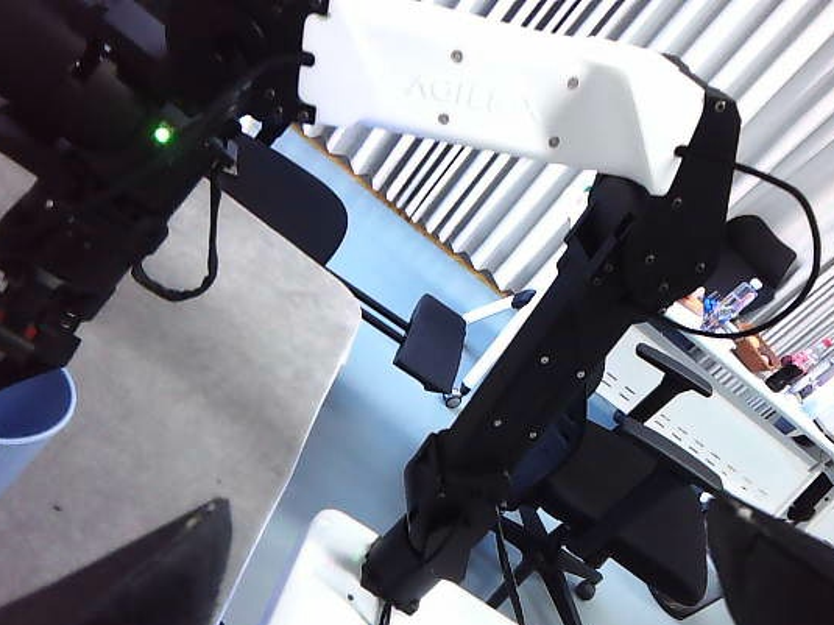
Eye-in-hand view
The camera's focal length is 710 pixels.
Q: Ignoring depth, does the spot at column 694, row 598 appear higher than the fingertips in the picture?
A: No
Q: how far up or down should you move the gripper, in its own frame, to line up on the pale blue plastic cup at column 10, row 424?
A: Down 3.8 in
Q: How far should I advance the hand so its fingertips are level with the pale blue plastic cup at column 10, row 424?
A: About 10.1 in
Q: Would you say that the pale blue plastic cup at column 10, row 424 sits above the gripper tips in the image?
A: Yes
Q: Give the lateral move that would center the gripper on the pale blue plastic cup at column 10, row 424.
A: Left 10.4 in
